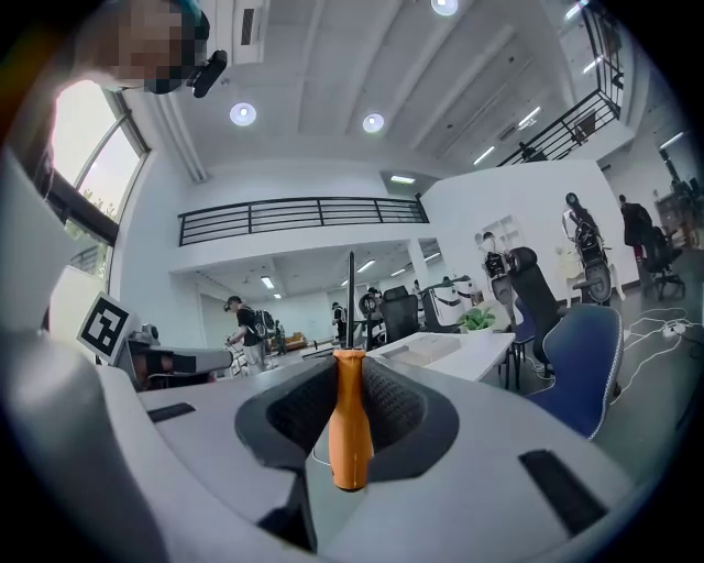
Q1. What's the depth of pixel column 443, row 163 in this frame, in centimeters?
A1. around 551.3 cm

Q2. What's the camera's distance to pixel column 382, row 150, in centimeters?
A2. around 451.5 cm

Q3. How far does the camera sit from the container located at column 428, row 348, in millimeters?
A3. around 710 mm

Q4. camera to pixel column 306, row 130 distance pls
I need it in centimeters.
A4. around 366.0 cm

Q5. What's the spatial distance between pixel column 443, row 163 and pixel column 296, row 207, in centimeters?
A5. around 624.5 cm

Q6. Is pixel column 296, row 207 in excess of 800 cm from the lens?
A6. no

